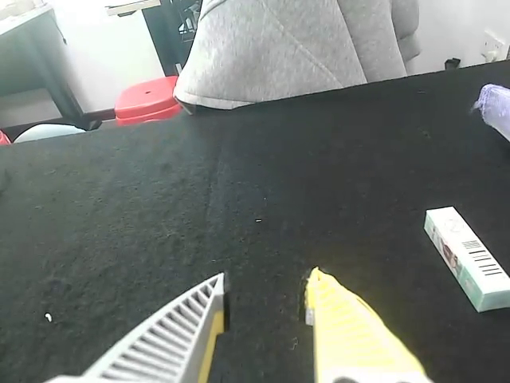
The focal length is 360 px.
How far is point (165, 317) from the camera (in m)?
0.093
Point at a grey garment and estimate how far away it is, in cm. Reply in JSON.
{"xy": [294, 48], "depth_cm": 37.0}
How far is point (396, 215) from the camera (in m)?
0.241
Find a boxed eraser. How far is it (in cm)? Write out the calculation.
Pixel: (466, 256)
Edges: (450, 270), (486, 247)
Size in pixels = √((486 - 450)² + (270 - 247)²) = 43 px
True size ≈ 2.2 cm
Depth = focal length · true size / size in pixels = 360 · 2.2 / 43 = 18.4 cm
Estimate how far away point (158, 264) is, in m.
0.245
